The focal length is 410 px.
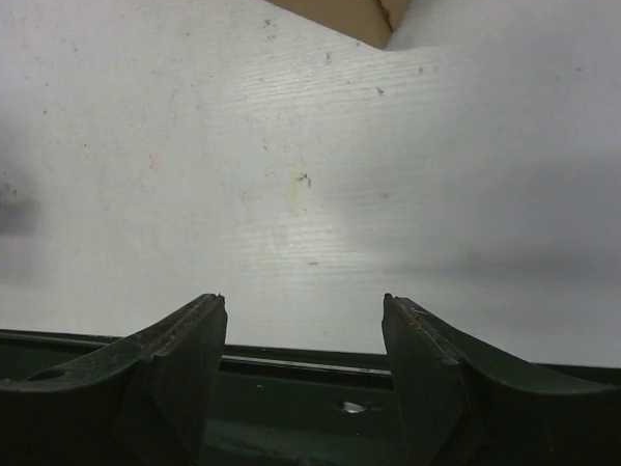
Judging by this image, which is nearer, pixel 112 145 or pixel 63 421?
pixel 63 421

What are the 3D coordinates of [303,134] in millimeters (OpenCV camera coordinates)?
(-4, -54, 223)

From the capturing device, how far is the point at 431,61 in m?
0.196

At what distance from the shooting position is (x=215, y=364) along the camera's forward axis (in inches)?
5.44

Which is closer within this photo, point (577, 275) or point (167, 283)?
point (577, 275)

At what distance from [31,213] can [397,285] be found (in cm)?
27.3

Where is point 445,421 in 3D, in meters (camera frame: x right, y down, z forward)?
(0.029, 0.041, 0.087)

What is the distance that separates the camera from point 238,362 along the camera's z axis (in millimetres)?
273

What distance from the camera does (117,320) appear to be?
299 millimetres

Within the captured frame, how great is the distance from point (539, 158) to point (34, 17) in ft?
1.028

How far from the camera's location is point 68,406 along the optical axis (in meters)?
0.055

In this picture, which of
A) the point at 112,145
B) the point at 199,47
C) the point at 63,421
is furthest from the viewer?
the point at 112,145

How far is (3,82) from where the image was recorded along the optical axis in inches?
11.06

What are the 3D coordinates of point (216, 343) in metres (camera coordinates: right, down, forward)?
(-0.032, 0.038, 0.139)

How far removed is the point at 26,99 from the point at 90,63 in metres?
0.064

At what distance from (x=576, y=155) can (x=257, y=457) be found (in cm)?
26.7

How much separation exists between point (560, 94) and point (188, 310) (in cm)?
18.2

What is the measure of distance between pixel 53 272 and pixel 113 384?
292 mm

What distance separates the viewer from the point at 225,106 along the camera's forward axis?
0.234m

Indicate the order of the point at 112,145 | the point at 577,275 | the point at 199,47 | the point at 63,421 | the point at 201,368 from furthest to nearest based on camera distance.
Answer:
the point at 112,145 → the point at 199,47 → the point at 577,275 → the point at 201,368 → the point at 63,421

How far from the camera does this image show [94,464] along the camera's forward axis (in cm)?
6.2

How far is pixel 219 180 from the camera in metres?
0.246

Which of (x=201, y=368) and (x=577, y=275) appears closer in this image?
(x=201, y=368)
